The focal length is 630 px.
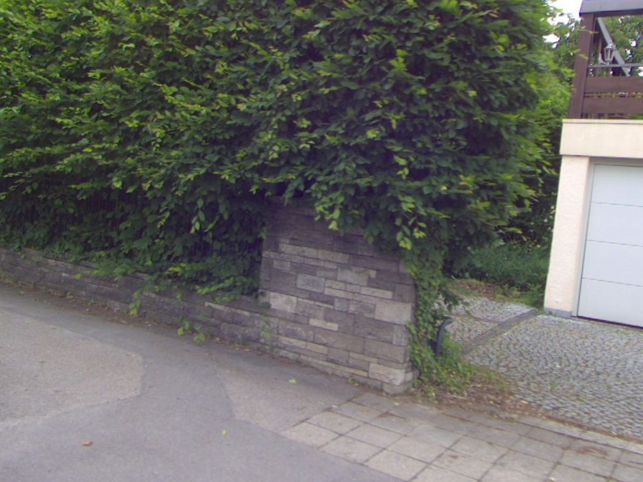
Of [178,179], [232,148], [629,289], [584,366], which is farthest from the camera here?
[629,289]

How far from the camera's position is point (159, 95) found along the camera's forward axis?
5.57 metres

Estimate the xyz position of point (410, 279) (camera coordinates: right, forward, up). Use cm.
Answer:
(72, 501, -29)

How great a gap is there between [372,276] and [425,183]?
3.10ft

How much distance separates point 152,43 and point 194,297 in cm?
235

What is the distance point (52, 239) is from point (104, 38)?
9.93 feet

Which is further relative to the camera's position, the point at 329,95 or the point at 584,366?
the point at 584,366

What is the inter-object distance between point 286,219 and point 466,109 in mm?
1946

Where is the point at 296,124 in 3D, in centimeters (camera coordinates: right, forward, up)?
(-19, 489, 88)

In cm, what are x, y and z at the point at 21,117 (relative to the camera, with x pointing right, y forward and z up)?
(-321, 685, 128)

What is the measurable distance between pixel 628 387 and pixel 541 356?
1.13 m

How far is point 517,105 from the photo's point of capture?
5.12 m

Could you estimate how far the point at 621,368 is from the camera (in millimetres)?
6922

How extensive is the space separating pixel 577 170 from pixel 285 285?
6346 mm

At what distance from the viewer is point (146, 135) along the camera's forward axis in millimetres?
5865

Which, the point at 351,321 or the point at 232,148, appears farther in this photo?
the point at 232,148

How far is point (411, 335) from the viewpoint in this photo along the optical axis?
509cm

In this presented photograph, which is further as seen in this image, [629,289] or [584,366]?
[629,289]

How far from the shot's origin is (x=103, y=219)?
7403mm

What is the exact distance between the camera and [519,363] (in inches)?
270

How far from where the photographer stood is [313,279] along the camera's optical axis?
5.53m

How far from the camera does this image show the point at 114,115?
5854 millimetres

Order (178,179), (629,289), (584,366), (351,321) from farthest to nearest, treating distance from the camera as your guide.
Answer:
1. (629,289)
2. (584,366)
3. (178,179)
4. (351,321)
